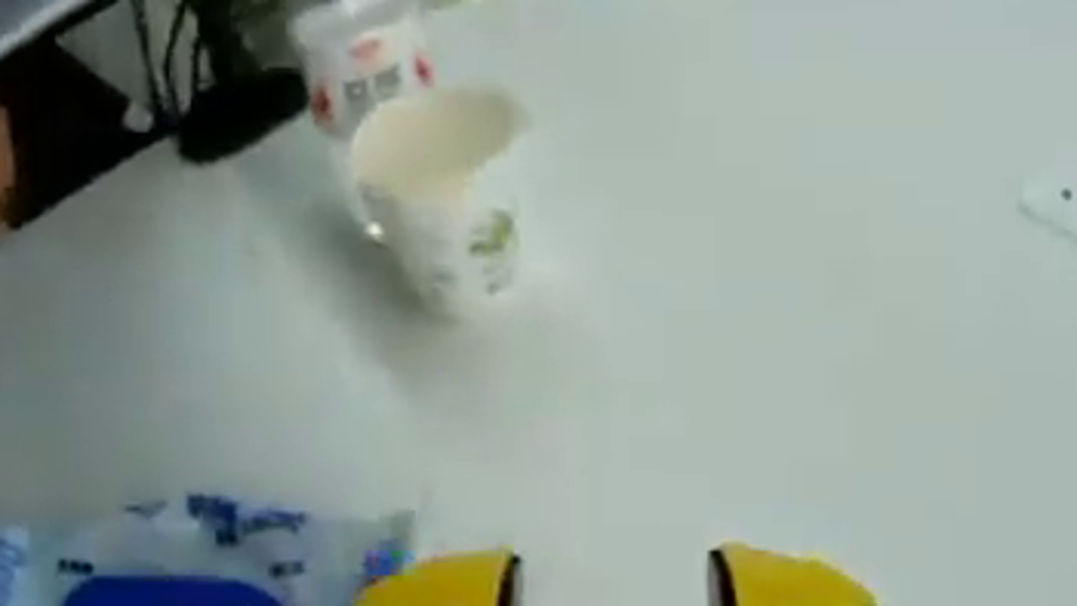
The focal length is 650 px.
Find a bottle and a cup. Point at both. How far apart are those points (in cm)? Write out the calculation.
Bottle: pixel (355, 4), depth ≈ 22.5 cm
Cup: pixel (435, 164), depth ≈ 23.5 cm
Offset across the image ≈ 7.1 cm
Depth offset = 23.5 - 22.5 = 1.0 cm
Straight-line distance = √(offset across the image² + depth offset²) = √(7.1² + 1.0²) = 7.2 cm
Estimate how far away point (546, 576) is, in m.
0.191
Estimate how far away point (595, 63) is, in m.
0.425
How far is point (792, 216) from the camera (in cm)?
30.6
